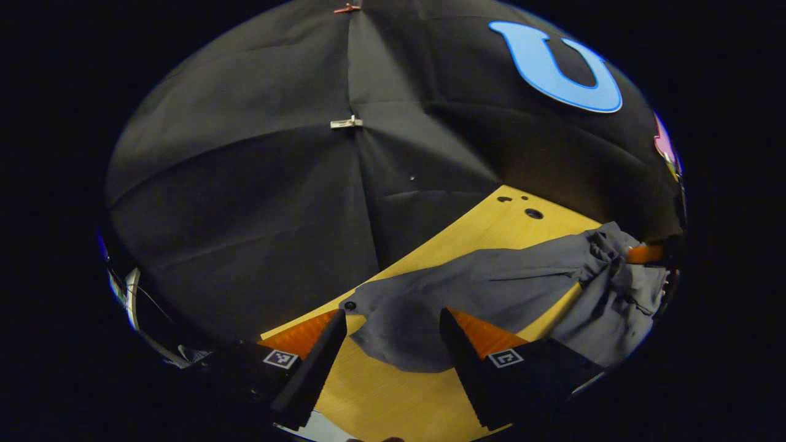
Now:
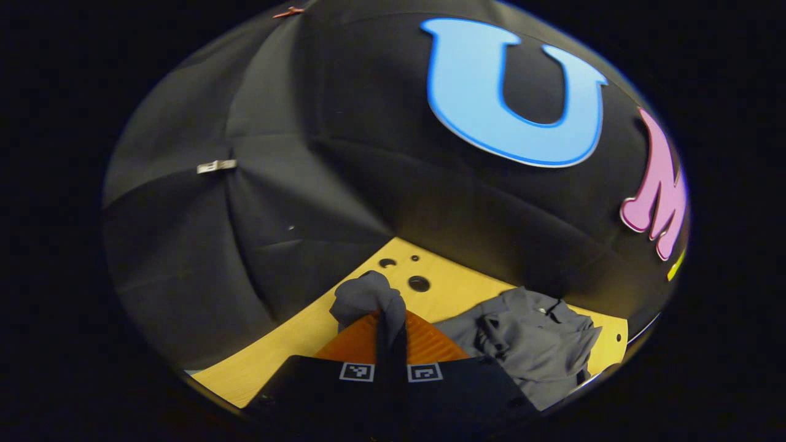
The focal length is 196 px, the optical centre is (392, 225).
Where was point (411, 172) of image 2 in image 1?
[517, 123]
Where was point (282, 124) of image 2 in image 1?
[399, 92]
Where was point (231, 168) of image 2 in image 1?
[360, 126]
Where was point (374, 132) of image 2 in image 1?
[484, 95]
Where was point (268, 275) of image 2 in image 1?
[386, 226]
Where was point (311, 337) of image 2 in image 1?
[463, 248]
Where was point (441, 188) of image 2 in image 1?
[540, 134]
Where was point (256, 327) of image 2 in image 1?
[361, 284]
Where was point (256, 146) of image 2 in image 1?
[379, 109]
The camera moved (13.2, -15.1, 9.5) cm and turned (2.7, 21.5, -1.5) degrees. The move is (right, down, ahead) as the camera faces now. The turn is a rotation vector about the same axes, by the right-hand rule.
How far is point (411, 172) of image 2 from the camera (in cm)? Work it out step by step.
Match in image 1: (517, 123)
Lens distortion: too large to triangulate
Depth: about 36.8 cm
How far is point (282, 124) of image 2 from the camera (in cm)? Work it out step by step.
Match in image 1: (399, 92)
Lens distortion: too large to triangulate
Depth: about 37.2 cm
